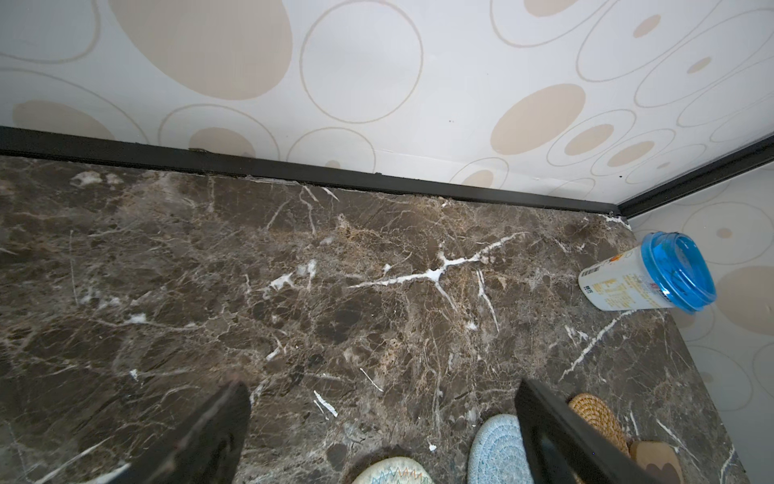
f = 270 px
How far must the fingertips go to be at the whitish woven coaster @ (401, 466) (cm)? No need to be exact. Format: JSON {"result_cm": 17}
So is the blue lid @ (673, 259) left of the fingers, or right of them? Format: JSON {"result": "right"}
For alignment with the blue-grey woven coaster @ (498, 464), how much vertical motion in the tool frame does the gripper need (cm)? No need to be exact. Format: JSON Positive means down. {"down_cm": 20}
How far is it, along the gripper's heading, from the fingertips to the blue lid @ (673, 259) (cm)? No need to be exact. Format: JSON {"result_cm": 21}
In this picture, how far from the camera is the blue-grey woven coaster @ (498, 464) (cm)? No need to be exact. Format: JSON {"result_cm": 25}
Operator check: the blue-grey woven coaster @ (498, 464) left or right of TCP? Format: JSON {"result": "right"}
